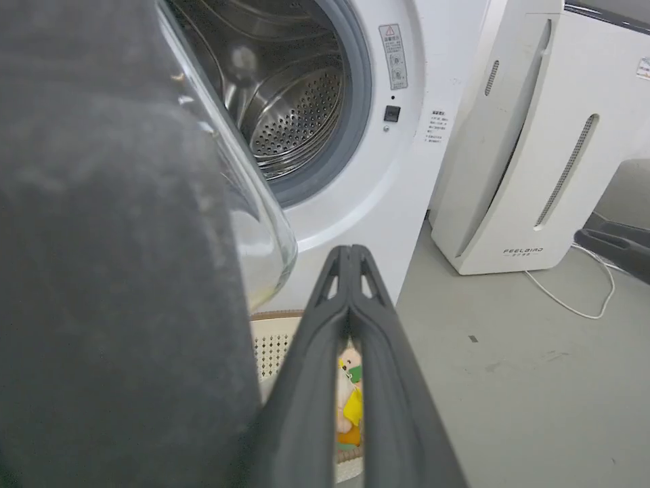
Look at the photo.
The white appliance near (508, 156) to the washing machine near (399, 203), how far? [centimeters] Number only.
43.5

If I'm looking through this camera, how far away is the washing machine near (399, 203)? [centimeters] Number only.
53.1

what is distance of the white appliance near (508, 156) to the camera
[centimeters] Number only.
77.0

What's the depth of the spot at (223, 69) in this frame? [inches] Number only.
27.0

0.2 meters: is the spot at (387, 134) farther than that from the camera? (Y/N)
Y

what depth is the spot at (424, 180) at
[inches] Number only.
20.0

